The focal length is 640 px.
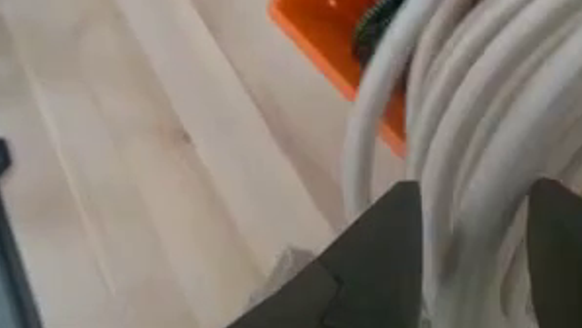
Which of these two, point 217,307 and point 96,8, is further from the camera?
point 96,8

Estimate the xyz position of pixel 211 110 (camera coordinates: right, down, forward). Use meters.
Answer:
(-0.044, -0.032, 0.381)

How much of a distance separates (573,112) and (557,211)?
0.02 metres

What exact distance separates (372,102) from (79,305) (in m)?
0.32

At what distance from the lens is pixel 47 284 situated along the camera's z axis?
0.44 metres

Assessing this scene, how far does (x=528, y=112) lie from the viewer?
9.8cm

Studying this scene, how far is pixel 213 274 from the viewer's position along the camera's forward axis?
358 millimetres

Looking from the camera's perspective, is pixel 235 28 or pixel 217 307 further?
pixel 235 28

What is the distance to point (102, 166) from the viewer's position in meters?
0.43

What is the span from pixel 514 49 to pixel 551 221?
0.03m

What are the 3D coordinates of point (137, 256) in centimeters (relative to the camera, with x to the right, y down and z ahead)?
(-8.5, 5.2, 39.6)

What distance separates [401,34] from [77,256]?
1.120 feet

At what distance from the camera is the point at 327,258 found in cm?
7.6

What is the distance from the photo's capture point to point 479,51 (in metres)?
0.11

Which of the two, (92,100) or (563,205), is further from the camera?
(92,100)

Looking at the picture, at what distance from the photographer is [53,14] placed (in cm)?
49.6

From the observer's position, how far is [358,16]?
27.3cm

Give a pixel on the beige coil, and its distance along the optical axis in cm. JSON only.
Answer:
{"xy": [479, 164], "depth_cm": 10.6}
